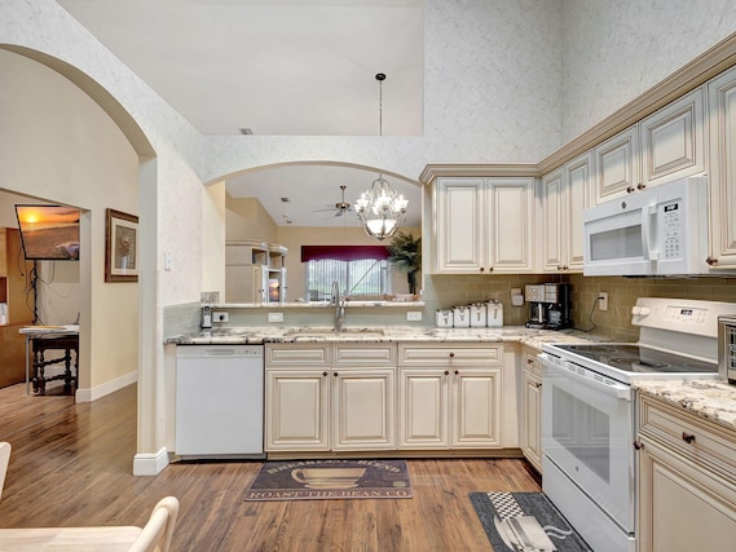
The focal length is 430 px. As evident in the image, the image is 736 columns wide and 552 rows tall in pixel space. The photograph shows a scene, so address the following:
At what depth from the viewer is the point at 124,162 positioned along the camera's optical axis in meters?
5.28

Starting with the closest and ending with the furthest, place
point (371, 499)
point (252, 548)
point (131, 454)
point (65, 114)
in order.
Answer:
point (252, 548) → point (371, 499) → point (131, 454) → point (65, 114)

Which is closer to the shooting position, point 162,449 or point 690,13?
point 690,13

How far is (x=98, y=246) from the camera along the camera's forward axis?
4.72m

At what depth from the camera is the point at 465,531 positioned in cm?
214

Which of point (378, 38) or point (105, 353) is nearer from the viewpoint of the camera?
point (378, 38)

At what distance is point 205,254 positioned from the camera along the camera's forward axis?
11.7ft

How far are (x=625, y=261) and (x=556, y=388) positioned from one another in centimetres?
75

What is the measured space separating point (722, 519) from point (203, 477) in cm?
264

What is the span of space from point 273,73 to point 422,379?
314 centimetres

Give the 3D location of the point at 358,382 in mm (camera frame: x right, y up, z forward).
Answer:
(-61, -727, 2927)

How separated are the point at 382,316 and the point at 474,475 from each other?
1.37 metres

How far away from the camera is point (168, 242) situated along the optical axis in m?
2.96

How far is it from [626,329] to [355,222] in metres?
8.15

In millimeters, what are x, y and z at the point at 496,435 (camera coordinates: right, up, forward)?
(879, -1092, 2918)

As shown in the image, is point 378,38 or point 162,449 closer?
point 162,449

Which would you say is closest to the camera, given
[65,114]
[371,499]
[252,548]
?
[252,548]

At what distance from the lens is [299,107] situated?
15.9ft

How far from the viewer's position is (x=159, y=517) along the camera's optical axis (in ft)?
2.29

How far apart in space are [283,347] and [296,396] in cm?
35

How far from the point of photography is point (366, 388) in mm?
2930

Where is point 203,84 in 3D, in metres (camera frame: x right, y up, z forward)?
(-1.63, 1.90, 4.26)

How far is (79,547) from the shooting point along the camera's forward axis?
91cm
